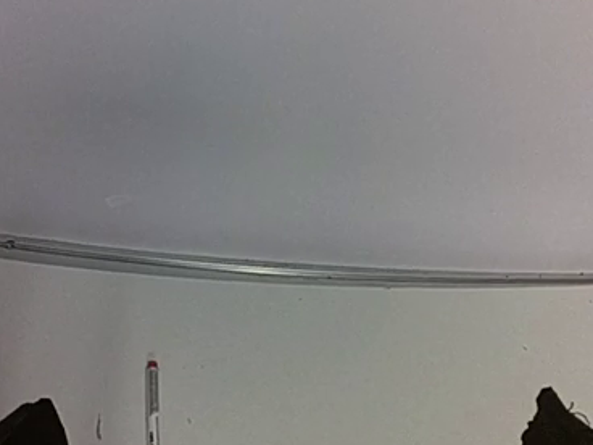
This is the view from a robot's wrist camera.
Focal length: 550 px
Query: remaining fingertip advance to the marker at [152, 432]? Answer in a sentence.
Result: Along where the gripper points, the separation between its tips and the marker at [152, 432] is 22.5 cm.
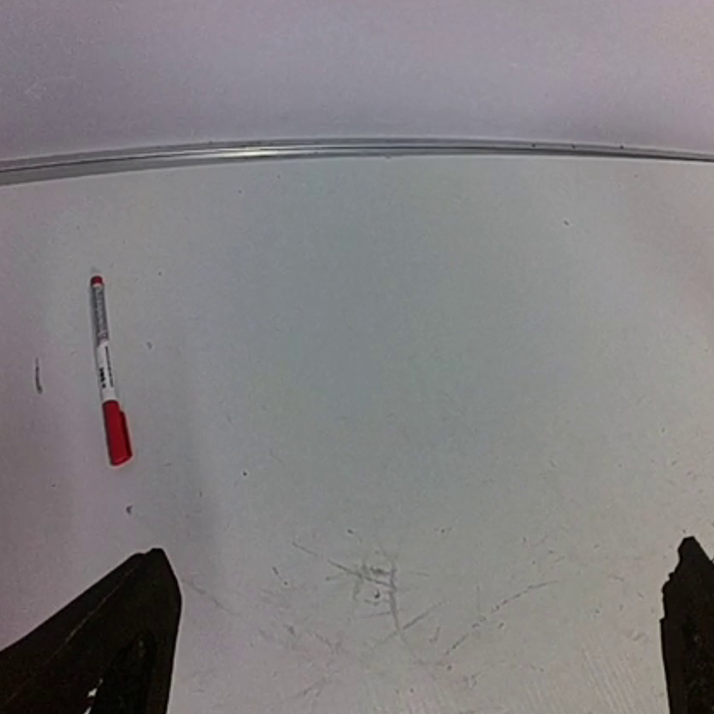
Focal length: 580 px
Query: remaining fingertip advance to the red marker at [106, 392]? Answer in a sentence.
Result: Along where the gripper points, the separation between its tips and the red marker at [106, 392] is 21.6 cm.
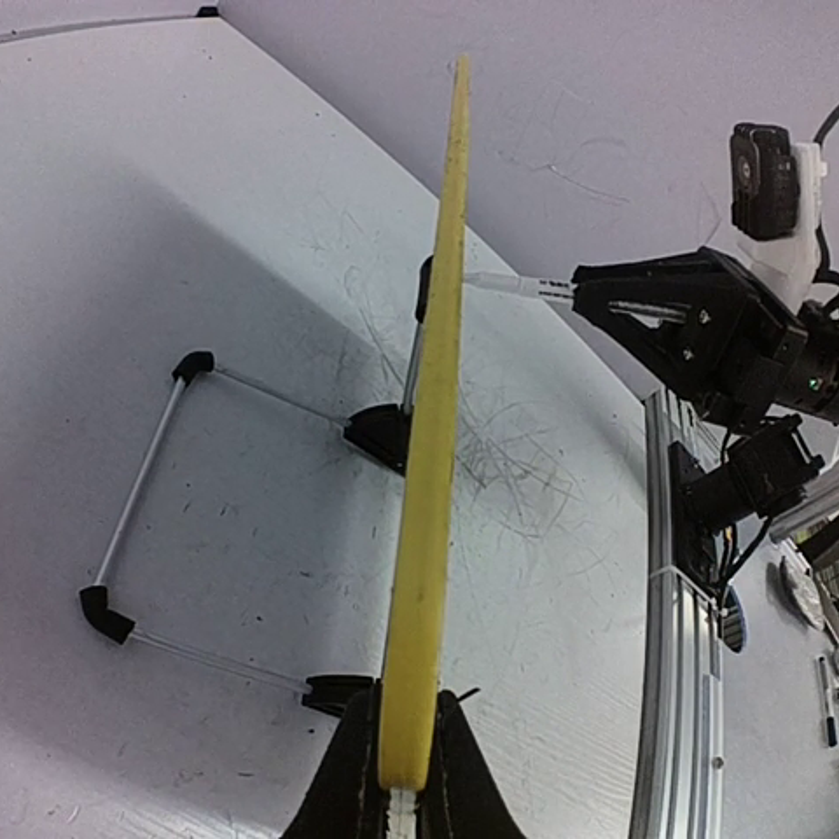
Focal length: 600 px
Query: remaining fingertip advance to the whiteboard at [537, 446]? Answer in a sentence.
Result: Along where the gripper points, the separation between its tips and the whiteboard at [537, 446] is 35.8 cm.
